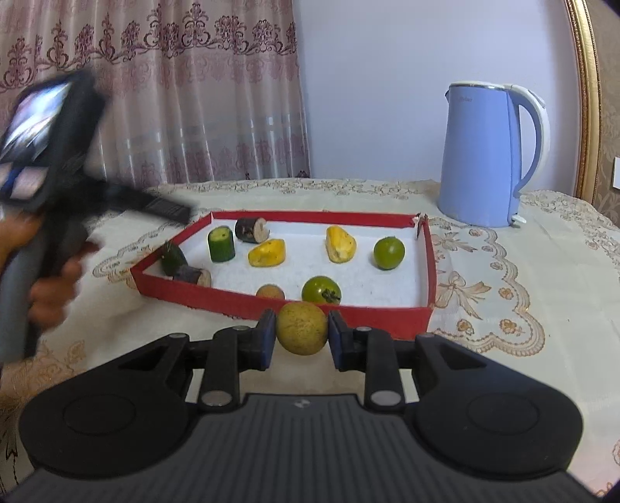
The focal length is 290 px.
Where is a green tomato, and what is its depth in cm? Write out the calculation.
Pixel: (321, 290)
Edges: (302, 290), (340, 290)
Size in pixels = 340 − 302 = 38 px
True size ≈ 3.3 cm
Distance = focal length × true size / size in pixels = 290 × 3.3 / 38 = 25.2 cm
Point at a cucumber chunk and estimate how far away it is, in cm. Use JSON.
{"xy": [221, 244], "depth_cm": 34.6}
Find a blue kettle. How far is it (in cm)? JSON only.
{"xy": [490, 155], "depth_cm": 35.8}
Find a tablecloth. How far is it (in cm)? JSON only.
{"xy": [504, 310], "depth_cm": 22.5}
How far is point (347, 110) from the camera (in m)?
1.233
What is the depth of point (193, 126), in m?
1.058
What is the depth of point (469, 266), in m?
0.301
